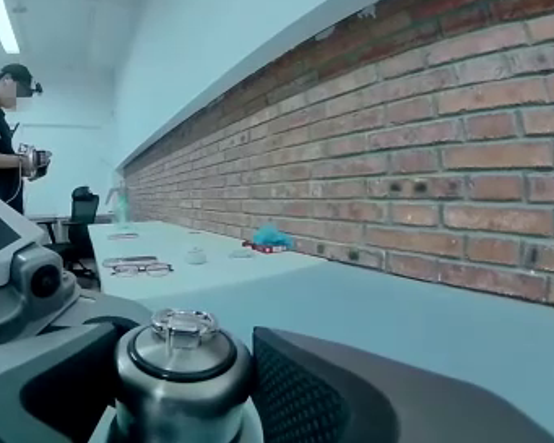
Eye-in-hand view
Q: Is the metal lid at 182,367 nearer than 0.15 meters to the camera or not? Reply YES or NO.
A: YES
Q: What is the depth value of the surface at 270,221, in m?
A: The surface at 270,221 sits about 0.898 meters away.
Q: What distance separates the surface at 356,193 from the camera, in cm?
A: I'd say 65.5 centimeters.
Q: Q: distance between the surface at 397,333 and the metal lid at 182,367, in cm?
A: 37.2 centimeters
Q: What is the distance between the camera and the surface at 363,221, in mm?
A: Depth: 649 millimeters.
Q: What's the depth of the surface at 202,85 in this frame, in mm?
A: Approximately 933 millimeters.
